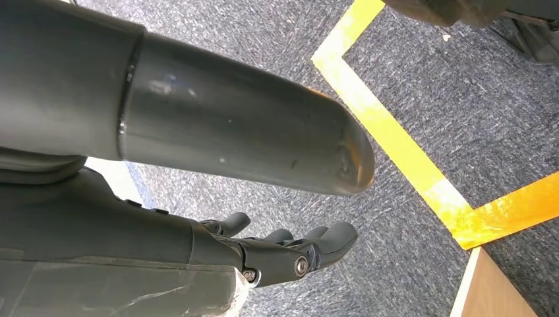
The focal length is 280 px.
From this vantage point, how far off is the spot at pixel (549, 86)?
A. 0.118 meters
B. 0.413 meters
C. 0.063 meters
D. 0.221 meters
B
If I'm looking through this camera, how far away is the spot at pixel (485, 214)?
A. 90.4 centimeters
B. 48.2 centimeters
B
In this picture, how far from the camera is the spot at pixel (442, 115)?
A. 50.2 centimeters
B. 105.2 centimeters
A
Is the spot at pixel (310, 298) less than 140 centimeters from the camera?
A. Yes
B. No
A
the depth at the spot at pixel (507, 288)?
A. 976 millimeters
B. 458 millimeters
B
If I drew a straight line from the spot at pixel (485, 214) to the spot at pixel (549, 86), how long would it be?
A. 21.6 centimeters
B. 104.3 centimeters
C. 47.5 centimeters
A
